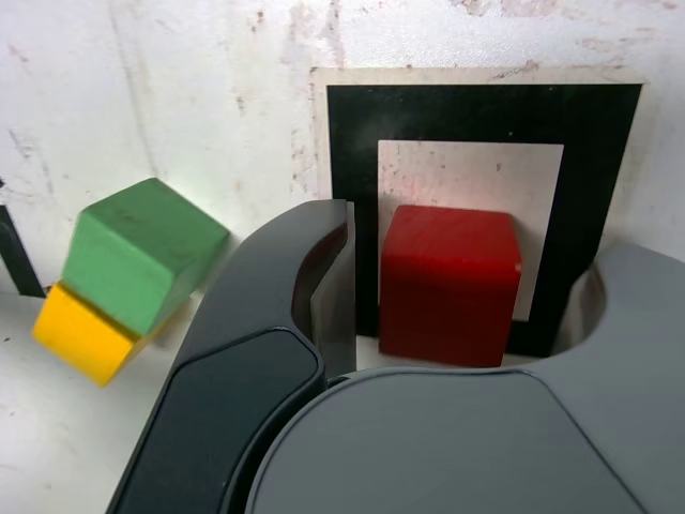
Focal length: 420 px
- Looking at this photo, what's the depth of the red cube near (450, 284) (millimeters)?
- ~121 mm
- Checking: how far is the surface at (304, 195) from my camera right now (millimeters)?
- ~164 mm
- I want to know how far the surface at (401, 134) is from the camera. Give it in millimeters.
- ~144 mm
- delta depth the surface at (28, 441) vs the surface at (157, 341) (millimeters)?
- ~86 mm
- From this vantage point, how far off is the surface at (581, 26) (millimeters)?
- ~118 mm
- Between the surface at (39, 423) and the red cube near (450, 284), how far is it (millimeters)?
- ~319 mm
